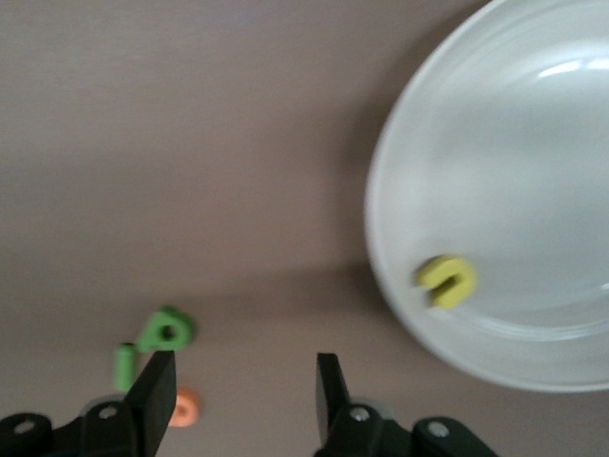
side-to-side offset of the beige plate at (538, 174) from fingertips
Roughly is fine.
right 14 cm

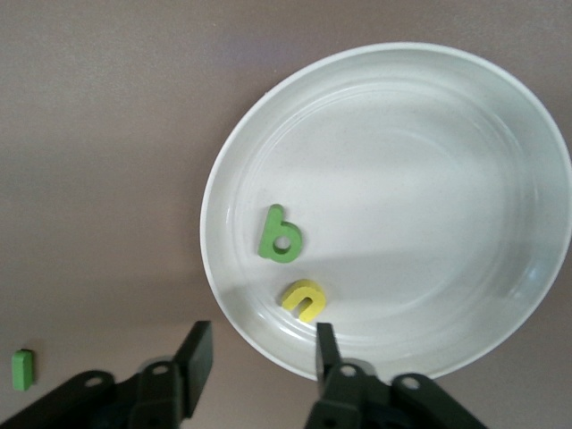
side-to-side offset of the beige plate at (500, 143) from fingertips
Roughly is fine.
right 12 cm

